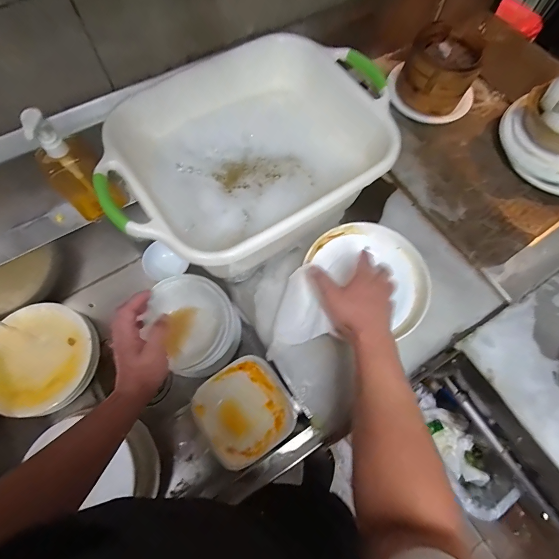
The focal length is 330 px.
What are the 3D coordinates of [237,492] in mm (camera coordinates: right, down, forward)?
(-63, 323, 501)

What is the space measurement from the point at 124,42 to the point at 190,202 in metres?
0.26

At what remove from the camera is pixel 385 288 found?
1.676ft

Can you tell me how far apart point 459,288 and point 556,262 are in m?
0.20

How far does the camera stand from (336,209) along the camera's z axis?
65.6 cm

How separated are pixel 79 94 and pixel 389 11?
661mm

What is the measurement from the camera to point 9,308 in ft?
2.54

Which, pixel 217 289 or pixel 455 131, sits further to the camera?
pixel 455 131

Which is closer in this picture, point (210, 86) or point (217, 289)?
point (210, 86)

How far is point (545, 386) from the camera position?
554mm

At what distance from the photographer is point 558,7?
1.67 metres

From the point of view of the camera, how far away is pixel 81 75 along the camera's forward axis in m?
0.51

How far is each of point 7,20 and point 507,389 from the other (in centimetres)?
88.5

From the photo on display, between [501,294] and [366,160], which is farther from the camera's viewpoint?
[501,294]

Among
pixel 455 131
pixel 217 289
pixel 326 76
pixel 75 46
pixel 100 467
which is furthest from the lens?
pixel 455 131

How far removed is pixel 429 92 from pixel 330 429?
692mm

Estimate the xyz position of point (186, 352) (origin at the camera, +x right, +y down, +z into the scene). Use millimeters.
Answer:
(-185, 144, 656)

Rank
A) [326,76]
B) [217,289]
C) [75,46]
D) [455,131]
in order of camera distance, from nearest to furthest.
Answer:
[75,46]
[326,76]
[217,289]
[455,131]

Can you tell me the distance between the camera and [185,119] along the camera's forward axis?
0.59 m

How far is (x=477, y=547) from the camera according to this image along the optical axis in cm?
119.6

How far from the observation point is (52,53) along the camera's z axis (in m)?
0.47

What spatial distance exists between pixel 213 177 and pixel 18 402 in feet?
2.04

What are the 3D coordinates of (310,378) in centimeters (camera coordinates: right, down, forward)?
(5.4, 17.2, 57.2)
